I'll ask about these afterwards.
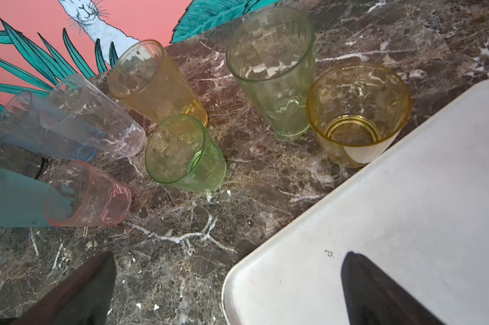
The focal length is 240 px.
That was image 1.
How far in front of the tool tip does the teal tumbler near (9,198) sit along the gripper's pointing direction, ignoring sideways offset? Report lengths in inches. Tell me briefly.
About 8.4 inches.
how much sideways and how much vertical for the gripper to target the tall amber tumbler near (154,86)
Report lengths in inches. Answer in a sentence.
Adjust 3.1 inches to the left and 0.3 inches up.
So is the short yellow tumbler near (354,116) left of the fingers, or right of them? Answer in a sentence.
I'm going with right.
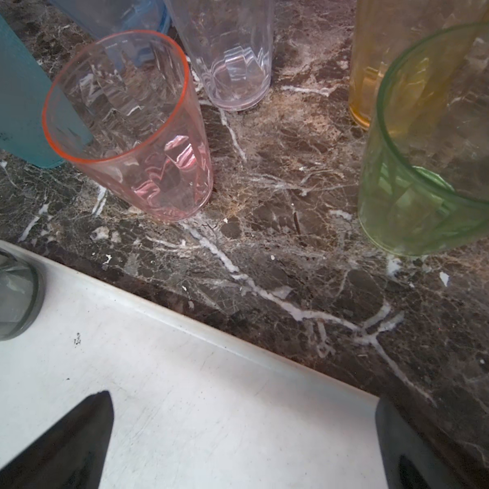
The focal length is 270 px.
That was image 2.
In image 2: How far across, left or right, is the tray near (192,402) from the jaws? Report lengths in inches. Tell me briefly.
1.2 inches to the left or so.
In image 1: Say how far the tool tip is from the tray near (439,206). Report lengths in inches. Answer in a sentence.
I'd put it at 9.9 inches.
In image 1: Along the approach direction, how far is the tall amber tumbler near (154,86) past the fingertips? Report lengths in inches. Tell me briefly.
Around 8.1 inches to go.
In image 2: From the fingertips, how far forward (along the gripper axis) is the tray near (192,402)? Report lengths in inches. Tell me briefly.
2.2 inches in the pointing direction.
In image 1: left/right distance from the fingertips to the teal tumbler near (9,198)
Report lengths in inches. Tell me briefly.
Something like 12.6 inches to the left.
